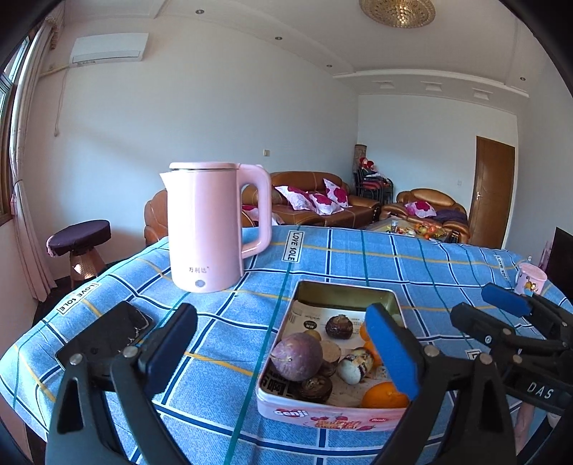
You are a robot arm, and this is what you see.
**Question:** Checking: how far is the point at (391, 139) from the point at (336, 274)? Report lengths in centimeters. No need to be exact.
**Answer:** Approx. 443 centimetres.

**Question:** Which lies at a shorter distance from the camera: the point at (427, 234) or the point at (433, 86)?
**Answer:** The point at (427, 234).

**Question:** Is the distance from the camera to the point at (144, 183) greater than the distance to the point at (391, 139)? Return a boolean.
**Answer:** False

**Question:** By how much does the camera's distance to the point at (336, 274) exceed its distance to the point at (183, 284)? Report lengths in centimeters. No need to be exact.
**Answer:** Approx. 6 centimetres.

**Question:** The point at (427, 234) and the point at (144, 183): distance? Report lengths in centimeters. No need to be exact.
**Answer:** Approx. 274 centimetres.

**Question:** I need to know if the point at (149, 164) is closer than 80 centimetres to the camera. Return a boolean.
**Answer:** False

**Question:** Please estimate how far the point at (183, 284) lies from the point at (149, 164). Report lengths in centimeters. No need to be exact.
**Answer:** Approx. 198 centimetres.

